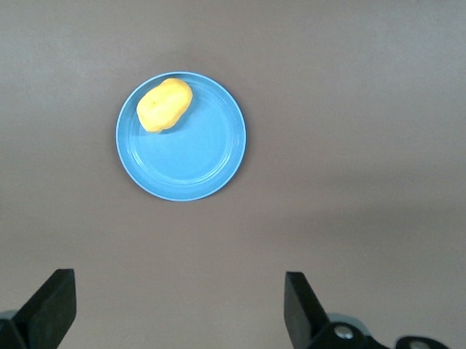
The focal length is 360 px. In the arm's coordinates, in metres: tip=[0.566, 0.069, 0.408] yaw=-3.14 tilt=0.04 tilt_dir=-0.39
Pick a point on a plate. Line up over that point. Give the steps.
Plate: at (196, 157)
Where the gripper would land: (207, 160)
Offset right in the image ≈ -0.016 m
Offset up in the image ≈ 0.007 m
Image right, in the arm's axes = (cos(yaw), sin(yaw)) = (cos(-3.14), sin(-3.14)) = (-1.000, -0.002)
Image up, in the arm's axes = (-sin(yaw), cos(yaw)) = (0.002, -1.000)
Move = offset right * image right + offset up * image up = -0.016 * (-1.000, -0.002) + 0.007 * (0.002, -1.000) = (0.016, -0.007) m
Goal = tip + move = (0.566, 0.069) + (0.016, -0.007) = (0.582, 0.062) m
Length of the move = sqrt(0.016^2 + (-0.007)^2) = 0.017 m
Lined up before the move (within 0.02 m)? 0.017 < 0.02, so yes
